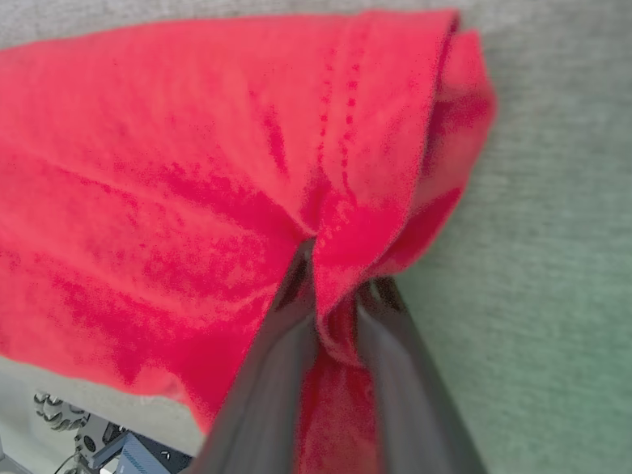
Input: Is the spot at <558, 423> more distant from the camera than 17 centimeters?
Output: No
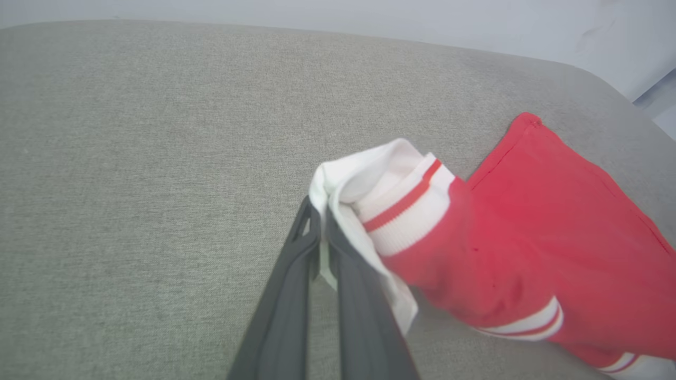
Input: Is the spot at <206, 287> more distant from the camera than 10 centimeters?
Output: Yes
